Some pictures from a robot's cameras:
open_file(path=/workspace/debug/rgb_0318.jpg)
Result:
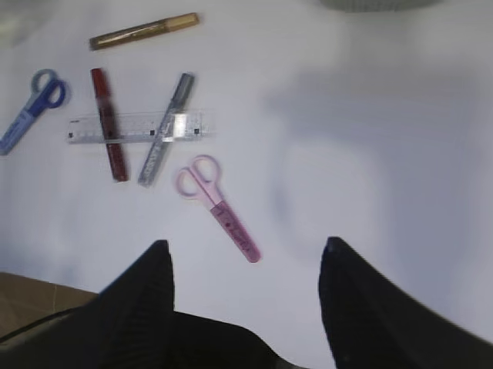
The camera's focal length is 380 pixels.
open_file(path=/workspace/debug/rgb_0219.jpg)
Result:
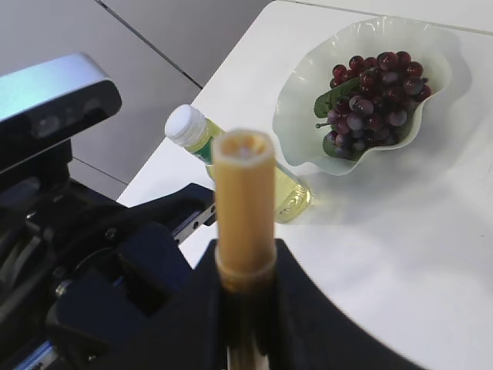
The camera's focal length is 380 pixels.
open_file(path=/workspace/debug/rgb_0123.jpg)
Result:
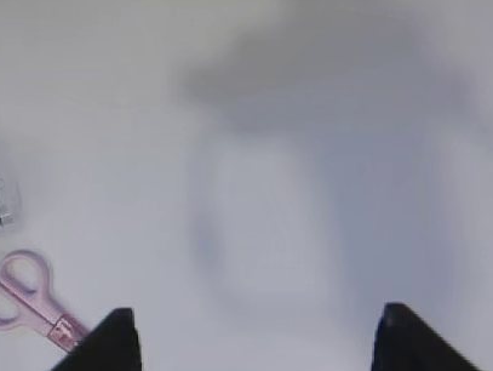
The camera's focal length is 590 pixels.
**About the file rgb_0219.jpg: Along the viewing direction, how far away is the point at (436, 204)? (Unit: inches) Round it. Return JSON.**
{"value_in": 15}

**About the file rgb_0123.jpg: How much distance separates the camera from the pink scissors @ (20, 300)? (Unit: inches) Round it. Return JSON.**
{"value_in": 15}

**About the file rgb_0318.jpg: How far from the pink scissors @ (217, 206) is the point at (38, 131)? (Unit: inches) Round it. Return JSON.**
{"value_in": 9}

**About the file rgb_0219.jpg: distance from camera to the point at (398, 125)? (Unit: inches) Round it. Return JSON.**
{"value_in": 16}

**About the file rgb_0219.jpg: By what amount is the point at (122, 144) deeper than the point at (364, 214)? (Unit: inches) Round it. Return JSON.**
{"value_in": 38}

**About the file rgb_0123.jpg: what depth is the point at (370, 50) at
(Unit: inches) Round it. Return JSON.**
{"value_in": 14}

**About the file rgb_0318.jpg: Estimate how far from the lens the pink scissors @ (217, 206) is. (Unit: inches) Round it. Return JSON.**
{"value_in": 15}

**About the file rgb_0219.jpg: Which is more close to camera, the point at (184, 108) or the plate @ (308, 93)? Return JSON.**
{"value": "point at (184, 108)"}

